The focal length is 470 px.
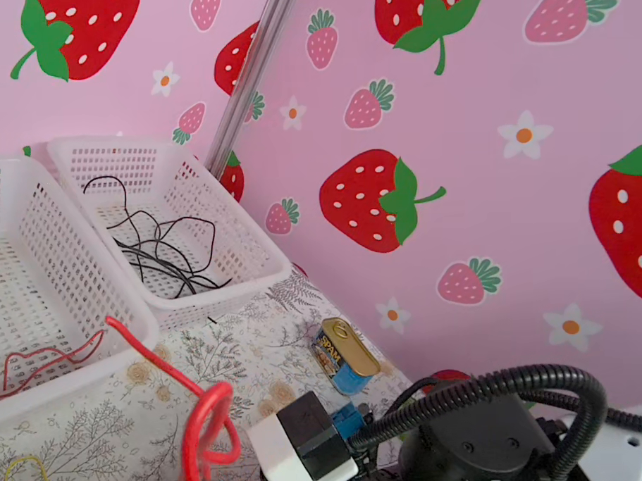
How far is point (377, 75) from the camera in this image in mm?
848

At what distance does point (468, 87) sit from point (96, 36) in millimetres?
565

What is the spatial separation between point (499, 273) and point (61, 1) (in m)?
0.740

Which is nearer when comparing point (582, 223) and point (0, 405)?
point (0, 405)

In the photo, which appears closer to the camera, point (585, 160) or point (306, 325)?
point (585, 160)

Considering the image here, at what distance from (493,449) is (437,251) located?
56.6cm

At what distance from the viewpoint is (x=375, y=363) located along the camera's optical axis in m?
0.737

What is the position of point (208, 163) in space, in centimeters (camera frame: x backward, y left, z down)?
(-105.7, 26.2, -16.5)

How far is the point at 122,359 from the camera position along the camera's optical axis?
1.410ft

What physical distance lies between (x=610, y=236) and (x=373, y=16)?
0.455 meters

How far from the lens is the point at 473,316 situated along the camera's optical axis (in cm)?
83.6

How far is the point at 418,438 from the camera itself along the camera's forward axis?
1.021 ft

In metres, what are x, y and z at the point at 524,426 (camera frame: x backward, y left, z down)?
(-0.314, -0.111, 0.101)

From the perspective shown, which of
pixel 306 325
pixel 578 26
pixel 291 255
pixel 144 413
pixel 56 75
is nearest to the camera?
pixel 144 413

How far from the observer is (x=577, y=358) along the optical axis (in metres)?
0.775

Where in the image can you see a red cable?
(204, 416)

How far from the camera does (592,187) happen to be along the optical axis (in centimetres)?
73.0

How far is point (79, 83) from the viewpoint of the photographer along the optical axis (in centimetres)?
68.0
